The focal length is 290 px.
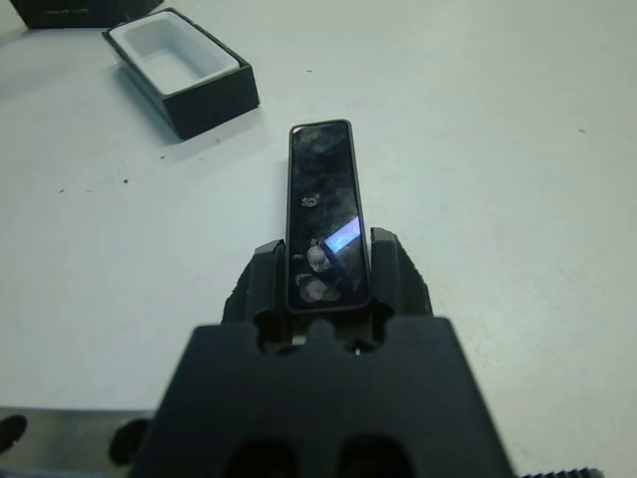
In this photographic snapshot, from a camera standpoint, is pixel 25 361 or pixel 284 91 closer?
pixel 25 361

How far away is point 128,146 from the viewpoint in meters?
0.15

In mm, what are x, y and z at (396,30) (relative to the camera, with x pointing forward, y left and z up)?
(207, -48, 159)

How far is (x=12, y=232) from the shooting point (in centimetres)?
13.0

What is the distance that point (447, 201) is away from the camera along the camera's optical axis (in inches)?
5.10

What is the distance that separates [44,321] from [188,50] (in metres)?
0.17

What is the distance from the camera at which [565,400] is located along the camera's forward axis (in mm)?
89

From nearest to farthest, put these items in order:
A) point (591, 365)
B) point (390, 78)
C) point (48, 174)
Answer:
point (591, 365)
point (48, 174)
point (390, 78)

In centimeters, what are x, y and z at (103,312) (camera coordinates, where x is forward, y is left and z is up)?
(10.9, 8.4, -2.1)

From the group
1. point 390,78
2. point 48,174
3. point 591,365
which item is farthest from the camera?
point 390,78

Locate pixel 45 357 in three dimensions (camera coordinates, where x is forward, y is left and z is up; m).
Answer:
(0.102, 0.100, -0.036)

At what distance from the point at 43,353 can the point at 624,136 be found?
274mm

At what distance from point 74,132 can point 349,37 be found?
18.3cm

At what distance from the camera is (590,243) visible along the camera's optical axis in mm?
116

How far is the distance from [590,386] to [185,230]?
6.17 inches

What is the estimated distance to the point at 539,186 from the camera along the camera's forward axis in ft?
0.43

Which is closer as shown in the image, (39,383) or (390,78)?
(39,383)

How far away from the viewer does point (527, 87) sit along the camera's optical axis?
169mm

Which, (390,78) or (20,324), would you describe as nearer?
(20,324)

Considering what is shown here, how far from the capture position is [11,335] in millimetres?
106

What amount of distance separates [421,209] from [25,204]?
0.19 meters

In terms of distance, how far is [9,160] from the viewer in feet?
0.51

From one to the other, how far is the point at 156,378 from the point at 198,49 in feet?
0.57
